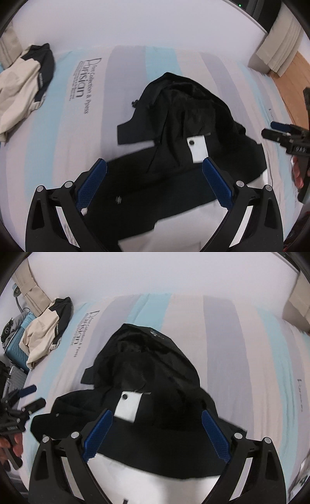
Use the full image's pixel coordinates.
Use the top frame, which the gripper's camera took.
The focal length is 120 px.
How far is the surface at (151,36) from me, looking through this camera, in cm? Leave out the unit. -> 47
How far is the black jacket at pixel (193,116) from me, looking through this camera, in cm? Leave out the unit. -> 31
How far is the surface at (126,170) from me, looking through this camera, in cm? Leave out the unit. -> 24
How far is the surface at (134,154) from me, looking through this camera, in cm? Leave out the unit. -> 26
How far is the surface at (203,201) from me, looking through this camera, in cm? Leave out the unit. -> 22
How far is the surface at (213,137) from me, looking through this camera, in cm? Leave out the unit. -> 31
